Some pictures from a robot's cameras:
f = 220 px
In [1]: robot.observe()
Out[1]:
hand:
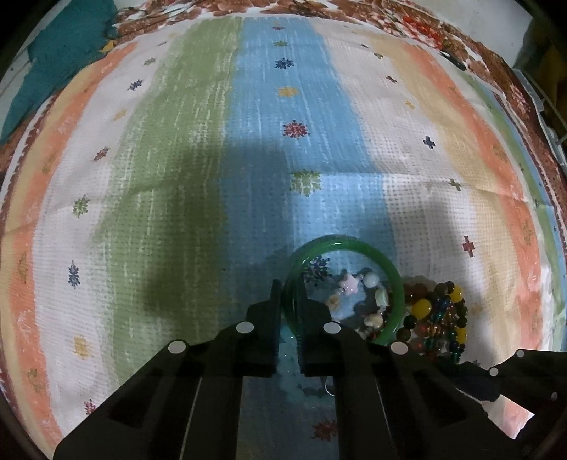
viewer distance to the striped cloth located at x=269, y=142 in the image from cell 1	15.7 centimeters
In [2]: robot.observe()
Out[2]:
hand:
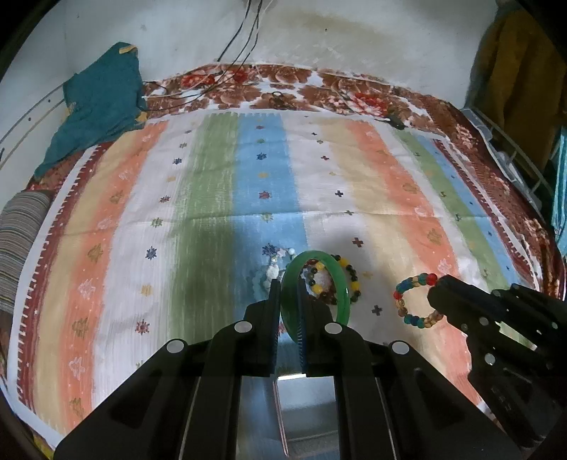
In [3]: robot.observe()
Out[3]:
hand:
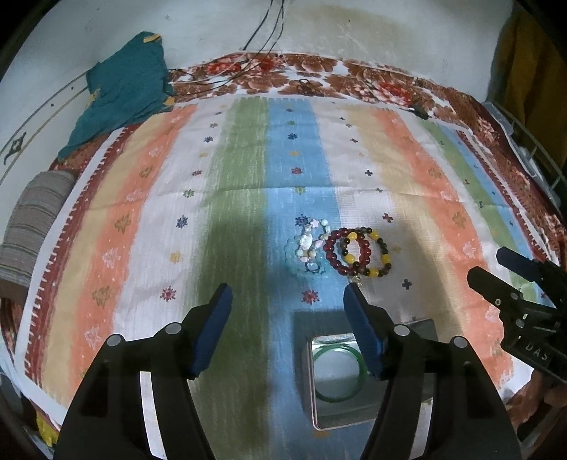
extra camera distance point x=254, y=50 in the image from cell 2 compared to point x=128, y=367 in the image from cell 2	44.9 centimeters
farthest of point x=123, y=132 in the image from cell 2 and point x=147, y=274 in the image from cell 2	point x=123, y=132 in the image from cell 2
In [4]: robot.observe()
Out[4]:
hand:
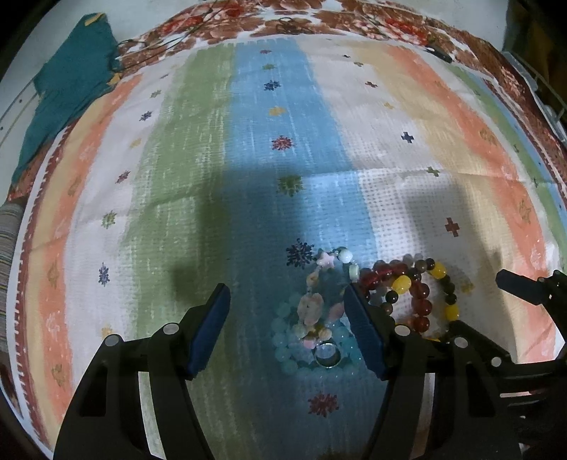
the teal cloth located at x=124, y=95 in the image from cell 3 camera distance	47.4 centimeters
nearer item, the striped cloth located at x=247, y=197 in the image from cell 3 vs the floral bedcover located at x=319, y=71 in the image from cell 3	the striped cloth
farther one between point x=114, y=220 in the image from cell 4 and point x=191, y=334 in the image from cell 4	point x=114, y=220 in the image from cell 4
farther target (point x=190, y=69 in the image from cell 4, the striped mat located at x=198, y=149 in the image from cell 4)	point x=190, y=69 in the image from cell 4
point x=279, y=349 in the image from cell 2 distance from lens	24.1 centimeters
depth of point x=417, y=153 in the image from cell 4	19.0 centimeters
